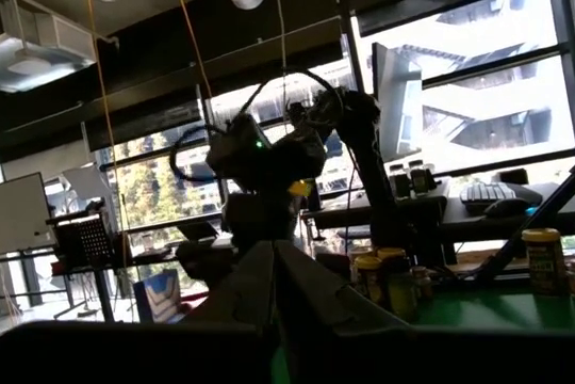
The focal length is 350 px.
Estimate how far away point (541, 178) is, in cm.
280.2
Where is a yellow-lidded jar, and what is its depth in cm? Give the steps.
Location: (542, 239)
Edges: (540, 228), (550, 295)
Apparent size = √((550 − 540)² + (295 − 228)²) = 68 px
Physical size ≈ 11.0 cm
Depth = focal length × physical size ÷ apparent size = 350 × 11.0 ÷ 68 = 56.6 cm
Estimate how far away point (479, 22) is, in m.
2.824
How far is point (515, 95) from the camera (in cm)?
281.5
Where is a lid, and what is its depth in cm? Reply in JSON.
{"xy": [385, 252], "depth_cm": 64.4}
